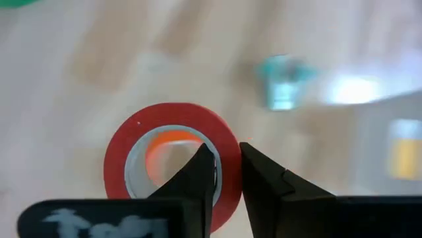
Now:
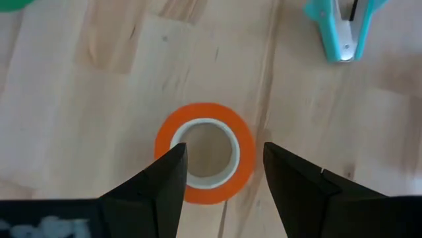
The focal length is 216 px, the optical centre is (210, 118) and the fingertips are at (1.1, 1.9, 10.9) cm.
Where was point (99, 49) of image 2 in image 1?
[92, 64]
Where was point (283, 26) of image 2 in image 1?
[239, 78]
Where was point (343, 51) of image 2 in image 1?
[276, 104]
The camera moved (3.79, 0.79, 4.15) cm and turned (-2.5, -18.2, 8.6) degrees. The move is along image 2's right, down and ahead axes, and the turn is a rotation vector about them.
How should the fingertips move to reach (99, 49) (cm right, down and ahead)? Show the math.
Same point in image 1: (92, 64)
Lens distortion: small
Corrected for the turn = (92, 64) rotated by (2.5, 18.2, -8.6) degrees = (163, 72)
Shift in x = 163 − 99 = 64 px
Pixels from centre = 163 − 210 = -47 px
Depth = (focal length × move right − pixels from centre × move ahead) ÷ shift = (216 × 3.79 − (-47) × 4.15) ÷ 64 = (818.64 − (-195.05)) ÷ 64 = 1013.69 ÷ 64 = 15.8 cm
Right of the camera = (x − centre x) × depth ÷ focal length = (99 − 210) × 15.8 ÷ 216 = -8.1 cm
Down from the camera = (y − centre y) × depth ÷ focal length = (49 − 118) × 15.8 ÷ 216 = -5.0 cm
From the fingertips = (right, down, depth) − fingertips = (-8.1, -5.0, 15.8) − (1.1, 1.9, 10.9) = (-9.2, -6.9, 4.9) cm
Between the fingers? no
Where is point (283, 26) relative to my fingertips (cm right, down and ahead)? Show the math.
Same point in image 1: (239, 78)
Lens distortion: small
Corrected for the turn = (239, 78) rotated by (2.5, 18.2, -8.6) degrees = (307, 54)
Shift in y = 54 − 26 = 28 px
Pixels from centre = 54 − 118 = -64 px
Depth = (focal length × move down − pixels from centre × move ahead) ÷ shift = (216 × 0.79 − (-64) × 4.15) ÷ 28 = (170.64 − (-265.6)) ÷ 28 = 436.24 ÷ 28 = 15.6 cm
Right of the camera = (x − centre x) × depth ÷ focal length = (283 − 210) × 15.6 ÷ 216 = 5.3 cm
Down from the camera = (y − centre y) × depth ÷ focal length = (26 − 118) × 15.6 ÷ 216 = -6.6 cm
From the fingertips = (right, down, depth) − fingertips = (5.3, -6.6, 15.6) − (1.1, 1.9, 10.9) = (4.2, -8.5, 4.7) cm
Between the fingers? no
